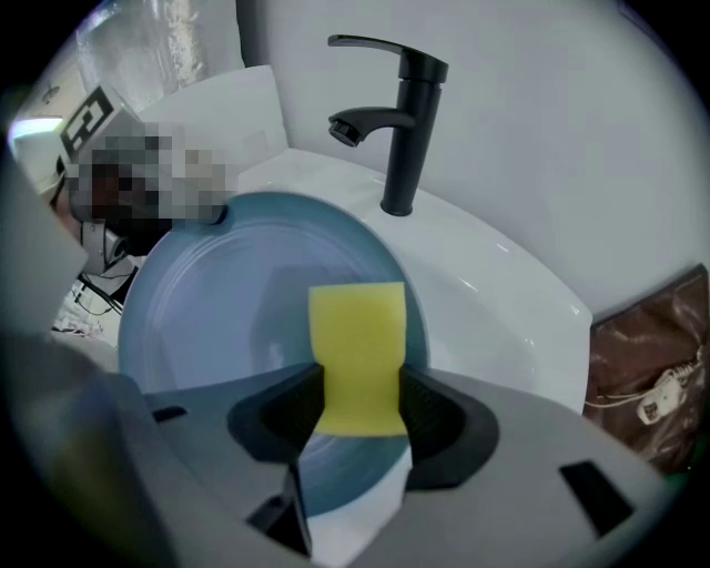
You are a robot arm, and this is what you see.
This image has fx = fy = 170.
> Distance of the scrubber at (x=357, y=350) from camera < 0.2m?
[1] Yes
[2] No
1
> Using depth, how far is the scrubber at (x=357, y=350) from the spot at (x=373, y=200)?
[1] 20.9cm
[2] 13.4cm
1
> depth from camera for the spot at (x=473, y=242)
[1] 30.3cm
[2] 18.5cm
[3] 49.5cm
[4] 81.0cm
2
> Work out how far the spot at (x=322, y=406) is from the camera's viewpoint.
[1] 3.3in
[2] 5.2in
1
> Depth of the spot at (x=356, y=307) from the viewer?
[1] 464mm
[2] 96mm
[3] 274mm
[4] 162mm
2
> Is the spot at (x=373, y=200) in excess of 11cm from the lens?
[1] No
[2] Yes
2
